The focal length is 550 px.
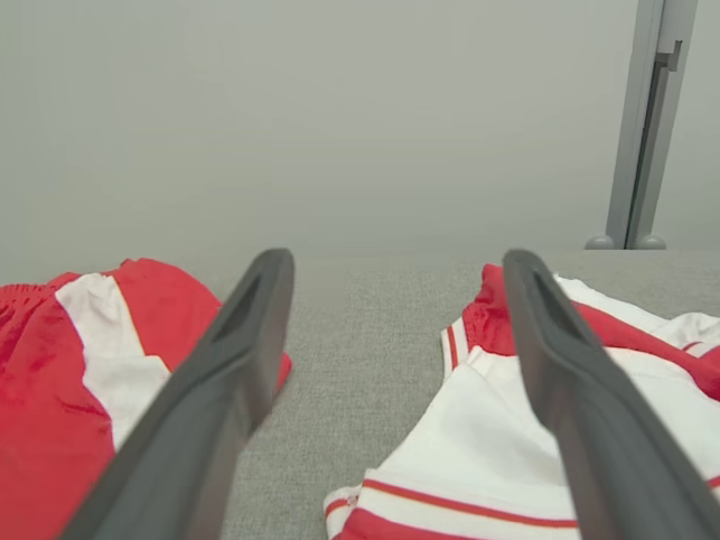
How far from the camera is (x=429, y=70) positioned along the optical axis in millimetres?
644

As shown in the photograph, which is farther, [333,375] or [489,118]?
[489,118]

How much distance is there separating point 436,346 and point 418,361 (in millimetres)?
17

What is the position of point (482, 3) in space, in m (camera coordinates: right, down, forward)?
(0.141, -0.308, 0.601)

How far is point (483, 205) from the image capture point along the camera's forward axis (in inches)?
28.37

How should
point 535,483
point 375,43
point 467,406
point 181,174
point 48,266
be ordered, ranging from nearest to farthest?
point 535,483
point 467,406
point 375,43
point 181,174
point 48,266

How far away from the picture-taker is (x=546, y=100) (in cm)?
64.4

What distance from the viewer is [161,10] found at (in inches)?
25.56

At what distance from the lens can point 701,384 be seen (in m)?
0.241

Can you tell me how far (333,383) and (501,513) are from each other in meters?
0.120

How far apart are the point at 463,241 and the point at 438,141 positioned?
0.146 meters

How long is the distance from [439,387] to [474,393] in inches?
1.61

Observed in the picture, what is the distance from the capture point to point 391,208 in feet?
2.426

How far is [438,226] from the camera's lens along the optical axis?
74.3cm

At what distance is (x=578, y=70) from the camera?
0.623 m

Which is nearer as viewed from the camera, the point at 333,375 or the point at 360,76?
the point at 333,375

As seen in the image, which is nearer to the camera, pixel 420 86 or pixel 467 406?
pixel 467 406

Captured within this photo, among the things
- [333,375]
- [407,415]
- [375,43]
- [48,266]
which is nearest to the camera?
[407,415]

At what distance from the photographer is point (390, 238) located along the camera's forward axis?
76.0 centimetres

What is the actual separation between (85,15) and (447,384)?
65.1cm

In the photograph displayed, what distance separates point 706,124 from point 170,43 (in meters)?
0.671

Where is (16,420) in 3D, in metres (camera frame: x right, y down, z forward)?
(-0.172, 0.076, 0.295)

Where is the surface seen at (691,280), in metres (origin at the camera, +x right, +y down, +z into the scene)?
(0.245, 0.009, 0.382)
